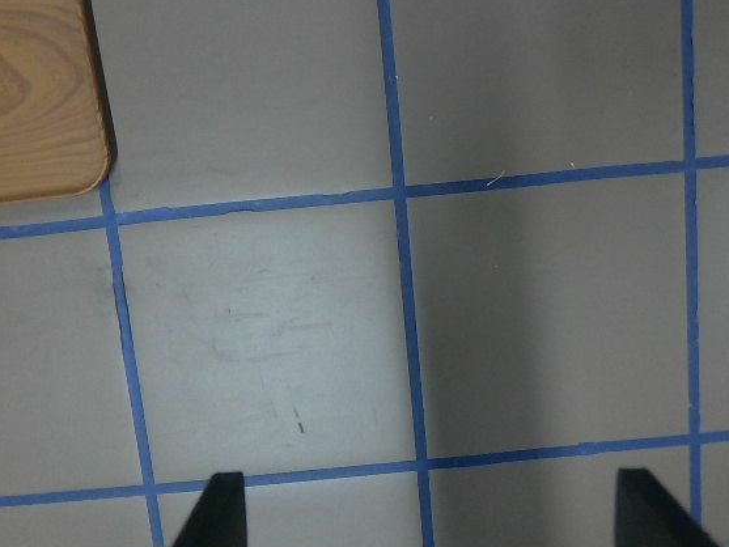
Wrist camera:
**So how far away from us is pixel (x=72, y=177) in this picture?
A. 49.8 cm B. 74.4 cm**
A. 49.8 cm

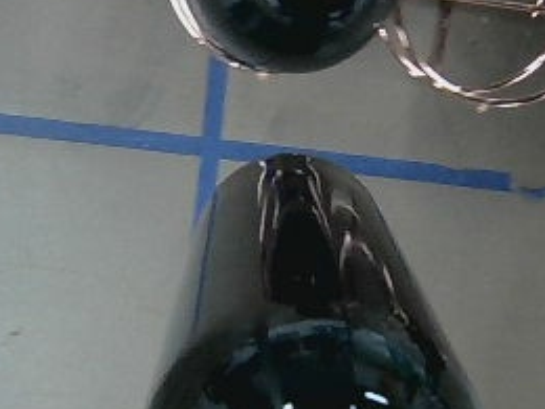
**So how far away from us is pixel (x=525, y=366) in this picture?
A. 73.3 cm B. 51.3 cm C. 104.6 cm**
B. 51.3 cm

